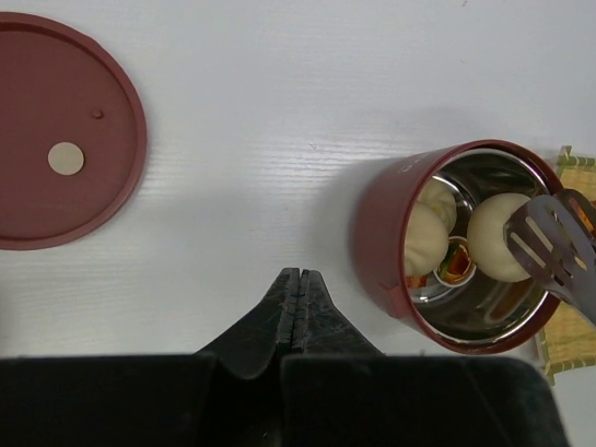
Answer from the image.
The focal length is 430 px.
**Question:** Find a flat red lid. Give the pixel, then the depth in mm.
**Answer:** <31, 126>, 277 mm

